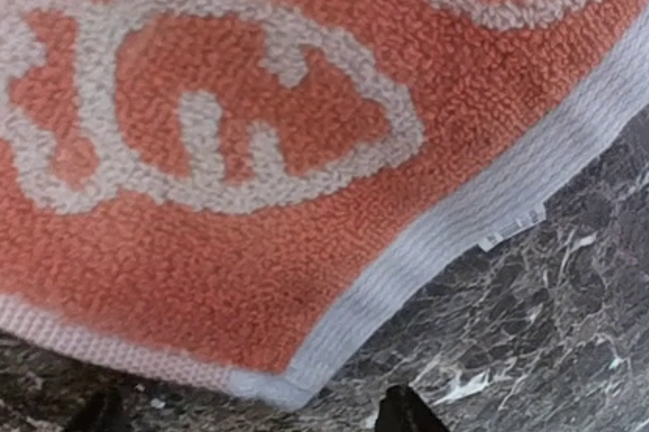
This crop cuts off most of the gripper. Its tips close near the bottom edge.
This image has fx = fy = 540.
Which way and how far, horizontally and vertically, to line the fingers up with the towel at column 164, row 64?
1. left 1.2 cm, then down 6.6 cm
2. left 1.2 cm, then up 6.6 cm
2
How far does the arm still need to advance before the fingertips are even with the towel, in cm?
0.7 cm
